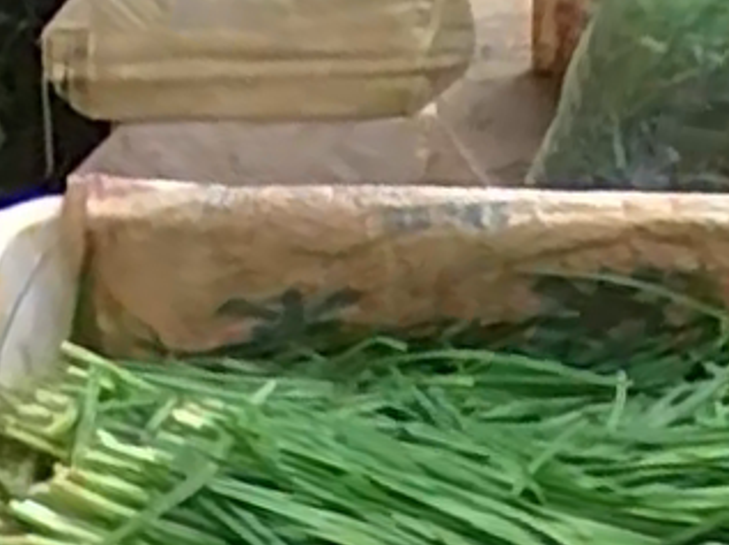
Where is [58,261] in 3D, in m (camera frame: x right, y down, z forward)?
(-0.215, -0.008, 1.022)

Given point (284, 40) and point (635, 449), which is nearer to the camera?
point (635, 449)

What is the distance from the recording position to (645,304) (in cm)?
105.7

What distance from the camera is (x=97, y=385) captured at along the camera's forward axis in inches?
35.53

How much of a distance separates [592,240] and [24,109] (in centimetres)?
98.6

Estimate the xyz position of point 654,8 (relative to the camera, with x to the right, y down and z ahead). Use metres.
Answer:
(0.271, -0.248, 1.320)

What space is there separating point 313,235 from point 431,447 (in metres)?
0.227

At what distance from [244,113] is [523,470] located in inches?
33.02

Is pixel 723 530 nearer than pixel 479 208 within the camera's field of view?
Yes

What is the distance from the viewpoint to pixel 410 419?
94.5 cm

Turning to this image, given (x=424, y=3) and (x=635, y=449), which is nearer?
(x=635, y=449)

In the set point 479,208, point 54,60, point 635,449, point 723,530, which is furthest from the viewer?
point 54,60

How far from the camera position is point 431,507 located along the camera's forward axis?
2.632 feet

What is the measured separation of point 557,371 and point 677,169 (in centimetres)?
40.4

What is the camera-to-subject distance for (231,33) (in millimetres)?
1581

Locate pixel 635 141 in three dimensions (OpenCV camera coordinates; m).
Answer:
(0.262, -0.127, 1.366)

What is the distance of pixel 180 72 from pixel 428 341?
2.126 ft

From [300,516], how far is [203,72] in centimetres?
90.0

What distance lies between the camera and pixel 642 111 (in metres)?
1.336

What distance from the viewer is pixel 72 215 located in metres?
1.026

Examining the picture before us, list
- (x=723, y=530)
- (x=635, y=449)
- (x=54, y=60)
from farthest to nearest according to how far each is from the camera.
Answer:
(x=54, y=60), (x=635, y=449), (x=723, y=530)

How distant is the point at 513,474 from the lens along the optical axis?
2.755ft

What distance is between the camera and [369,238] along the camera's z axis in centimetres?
104.2
